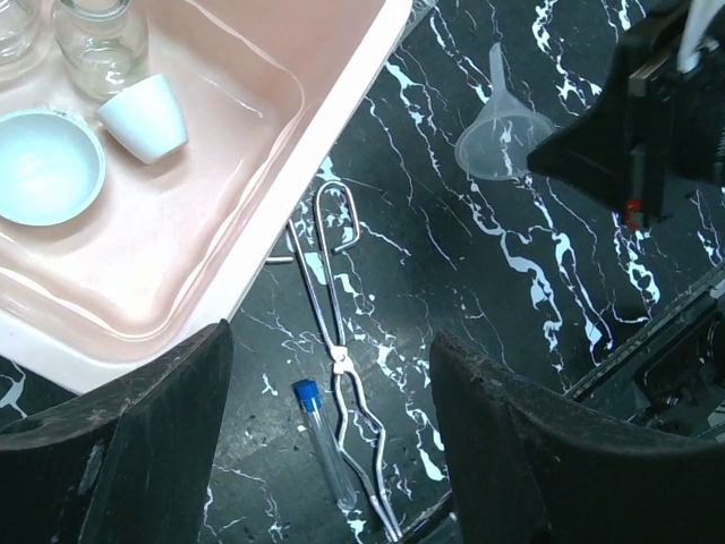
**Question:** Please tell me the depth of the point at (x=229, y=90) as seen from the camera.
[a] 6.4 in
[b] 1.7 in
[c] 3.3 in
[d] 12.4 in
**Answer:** d

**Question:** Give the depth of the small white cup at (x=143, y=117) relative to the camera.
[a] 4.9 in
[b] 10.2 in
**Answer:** b

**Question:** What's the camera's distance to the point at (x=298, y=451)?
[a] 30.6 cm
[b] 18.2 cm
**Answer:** a

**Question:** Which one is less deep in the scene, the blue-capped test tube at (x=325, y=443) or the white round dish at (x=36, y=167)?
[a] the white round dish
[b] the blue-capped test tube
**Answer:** a

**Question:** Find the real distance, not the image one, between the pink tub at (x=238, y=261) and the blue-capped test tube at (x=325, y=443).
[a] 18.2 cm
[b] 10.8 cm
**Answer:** a

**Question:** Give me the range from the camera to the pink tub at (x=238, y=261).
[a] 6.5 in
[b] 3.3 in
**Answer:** a

